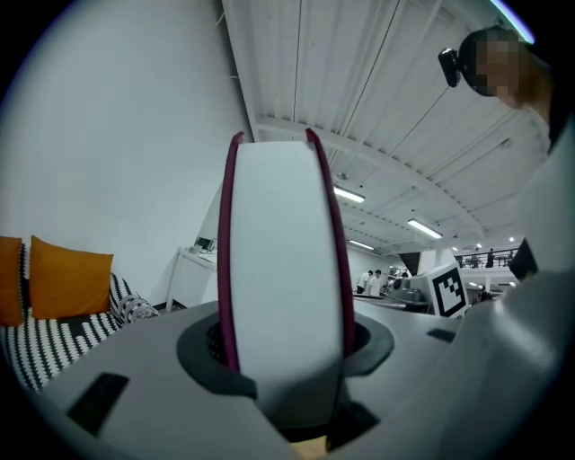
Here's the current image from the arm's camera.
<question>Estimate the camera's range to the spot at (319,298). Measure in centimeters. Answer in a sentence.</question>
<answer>The spot at (319,298) appears at a camera distance of 6.3 cm.</answer>
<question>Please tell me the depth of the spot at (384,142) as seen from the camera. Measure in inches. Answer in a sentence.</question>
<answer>From the lens, the spot at (384,142) is about 55.0 in away.</answer>
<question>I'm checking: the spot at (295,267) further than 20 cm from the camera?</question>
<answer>no</answer>
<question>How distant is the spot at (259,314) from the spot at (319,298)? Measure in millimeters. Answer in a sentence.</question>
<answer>The distance from the spot at (319,298) to the spot at (259,314) is 31 mm.</answer>
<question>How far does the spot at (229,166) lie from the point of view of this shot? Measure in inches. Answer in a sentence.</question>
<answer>The depth of the spot at (229,166) is 3.0 in.</answer>
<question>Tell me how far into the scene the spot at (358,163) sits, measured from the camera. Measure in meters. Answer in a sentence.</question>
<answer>The camera is separated from the spot at (358,163) by 1.968 m.</answer>
